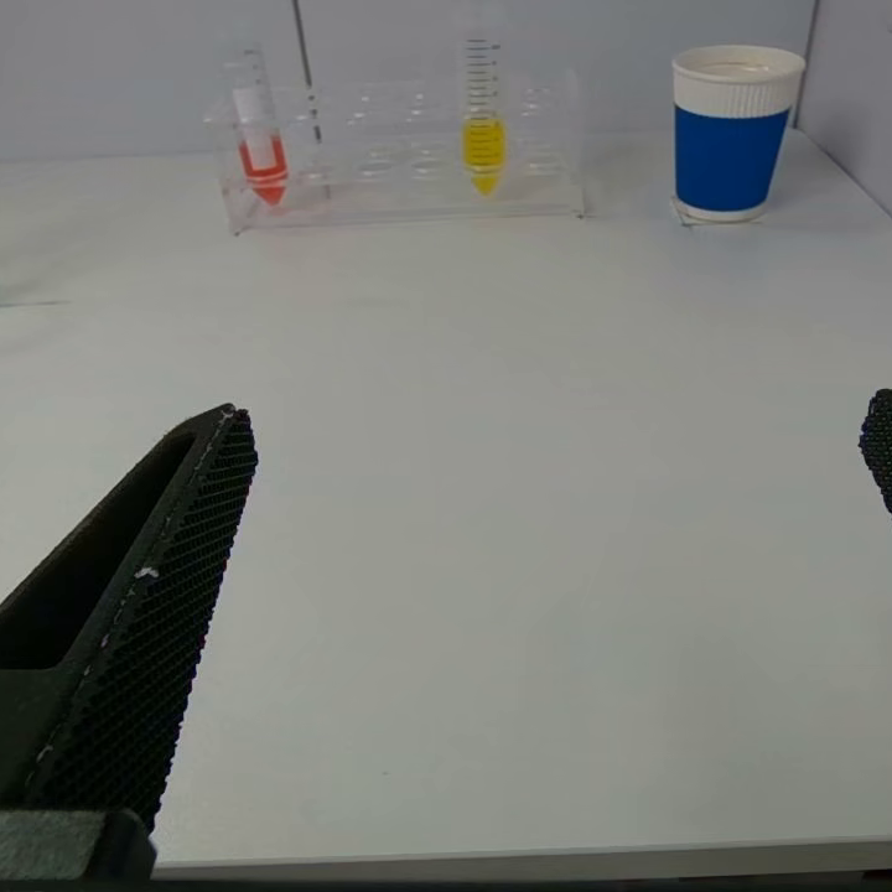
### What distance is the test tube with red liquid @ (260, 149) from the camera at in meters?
0.512

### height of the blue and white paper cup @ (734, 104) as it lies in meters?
0.091

